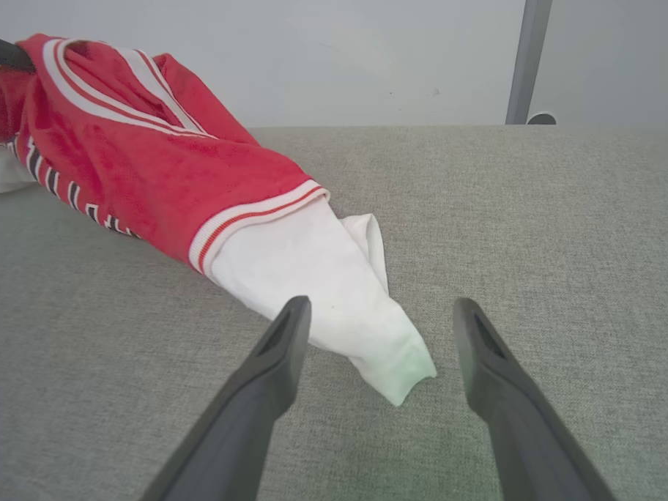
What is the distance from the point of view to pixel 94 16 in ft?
1.70

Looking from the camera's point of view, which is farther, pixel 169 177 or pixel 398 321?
pixel 169 177

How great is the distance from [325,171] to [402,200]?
71 millimetres

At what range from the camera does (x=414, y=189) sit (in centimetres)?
25.1

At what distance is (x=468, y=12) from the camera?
1.386ft

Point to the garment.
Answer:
(130,164)

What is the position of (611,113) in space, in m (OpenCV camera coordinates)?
(0.421, -0.208, 0.498)

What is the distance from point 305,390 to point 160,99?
0.21 metres

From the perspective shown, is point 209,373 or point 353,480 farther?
point 209,373

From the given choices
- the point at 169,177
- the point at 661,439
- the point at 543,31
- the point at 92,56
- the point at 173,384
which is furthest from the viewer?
the point at 543,31

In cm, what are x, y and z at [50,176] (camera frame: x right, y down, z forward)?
(-18.1, -4.8, 24.9)

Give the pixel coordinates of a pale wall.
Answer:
(349,48)

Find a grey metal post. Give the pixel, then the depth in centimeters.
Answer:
[528, 51], 44.7 centimeters

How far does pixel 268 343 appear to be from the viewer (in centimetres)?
9.0

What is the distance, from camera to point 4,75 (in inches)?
9.69

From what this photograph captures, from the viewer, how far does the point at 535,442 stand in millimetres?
62

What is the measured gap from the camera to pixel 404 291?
19.0 cm

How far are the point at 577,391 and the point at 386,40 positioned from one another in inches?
18.38

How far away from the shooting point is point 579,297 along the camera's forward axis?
173 millimetres

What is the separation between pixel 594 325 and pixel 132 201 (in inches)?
10.28
